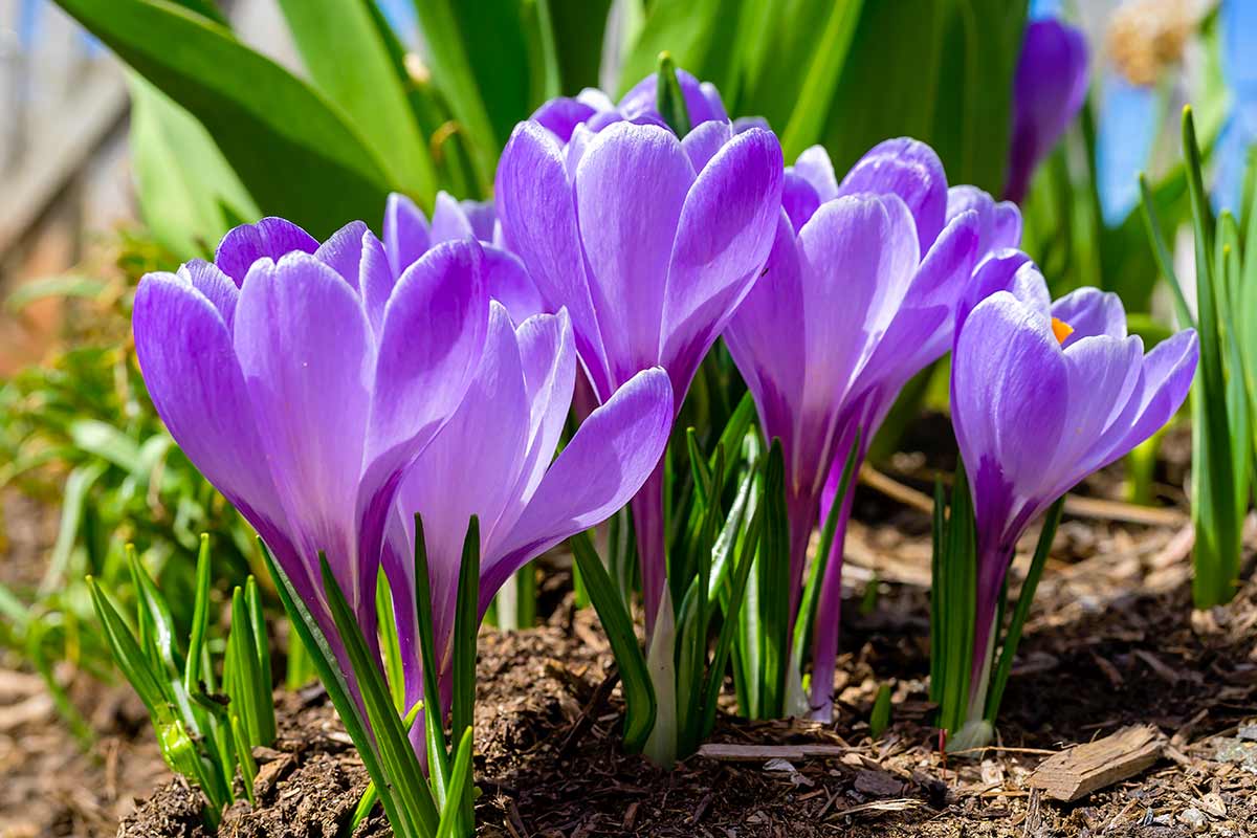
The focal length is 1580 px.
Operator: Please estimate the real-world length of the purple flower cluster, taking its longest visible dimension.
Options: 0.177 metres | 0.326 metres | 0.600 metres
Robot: 0.177 metres
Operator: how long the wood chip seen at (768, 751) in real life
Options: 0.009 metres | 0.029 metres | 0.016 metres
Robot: 0.029 metres
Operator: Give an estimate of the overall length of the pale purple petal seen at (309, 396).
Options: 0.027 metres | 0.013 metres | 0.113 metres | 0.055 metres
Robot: 0.055 metres
